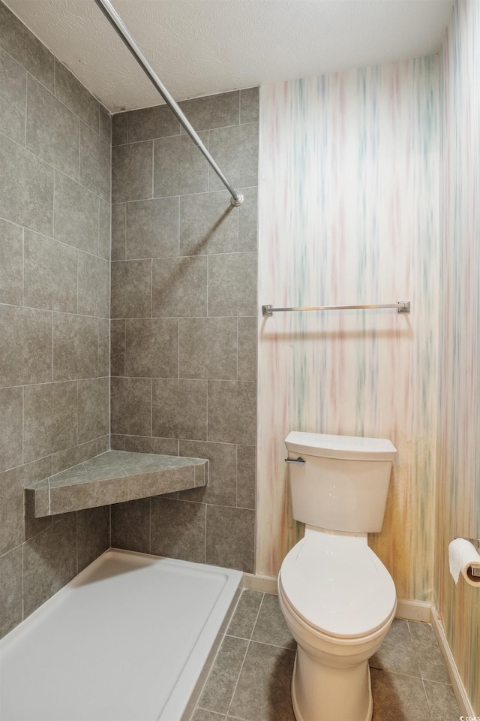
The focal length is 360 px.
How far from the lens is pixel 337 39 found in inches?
60.1

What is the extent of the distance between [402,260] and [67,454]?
1829mm

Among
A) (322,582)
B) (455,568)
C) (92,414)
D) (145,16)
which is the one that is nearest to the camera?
(455,568)

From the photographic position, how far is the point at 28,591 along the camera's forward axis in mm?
1509

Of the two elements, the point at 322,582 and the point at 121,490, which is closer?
the point at 322,582

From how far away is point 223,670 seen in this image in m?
1.38

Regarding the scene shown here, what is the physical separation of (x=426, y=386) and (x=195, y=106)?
183cm

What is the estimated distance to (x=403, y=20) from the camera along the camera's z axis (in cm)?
144

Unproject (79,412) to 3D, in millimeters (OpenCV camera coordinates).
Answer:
(-815, 265, 1825)

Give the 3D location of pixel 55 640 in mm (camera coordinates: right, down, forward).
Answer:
(-734, 1113, 1429)

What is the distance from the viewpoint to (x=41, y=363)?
1580 mm

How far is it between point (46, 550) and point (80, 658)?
0.45 m

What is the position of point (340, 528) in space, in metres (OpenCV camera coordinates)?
(0.43, 0.72, 1.55)

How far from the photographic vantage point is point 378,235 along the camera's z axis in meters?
1.67

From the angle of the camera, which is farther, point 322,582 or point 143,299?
point 143,299

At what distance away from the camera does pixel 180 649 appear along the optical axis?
1389 mm

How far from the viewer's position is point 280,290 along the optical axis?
1784 millimetres

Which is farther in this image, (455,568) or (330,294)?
(330,294)

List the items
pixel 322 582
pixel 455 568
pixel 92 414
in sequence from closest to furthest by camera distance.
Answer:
pixel 455 568
pixel 322 582
pixel 92 414

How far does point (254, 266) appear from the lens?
179 centimetres

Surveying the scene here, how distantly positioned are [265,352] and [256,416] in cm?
32

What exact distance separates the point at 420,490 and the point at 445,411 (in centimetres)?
41

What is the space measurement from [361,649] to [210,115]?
2.31 metres
